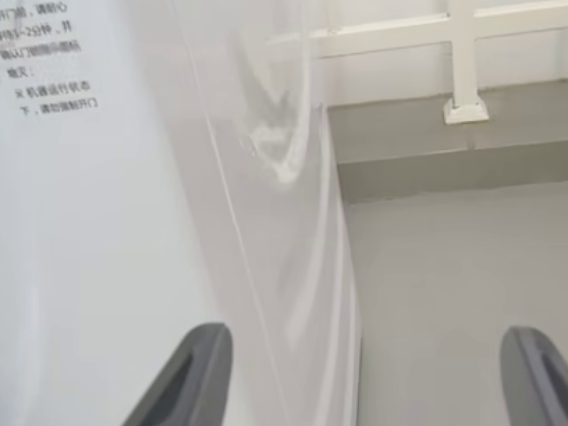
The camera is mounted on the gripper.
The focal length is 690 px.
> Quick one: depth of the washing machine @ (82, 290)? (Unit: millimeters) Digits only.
299
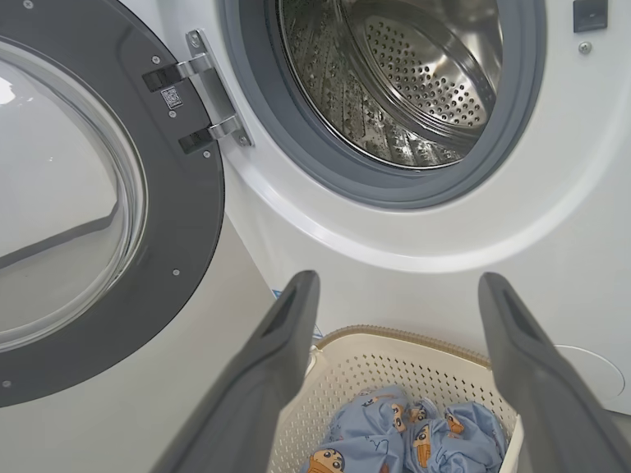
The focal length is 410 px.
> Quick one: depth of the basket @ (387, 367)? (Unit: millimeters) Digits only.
563
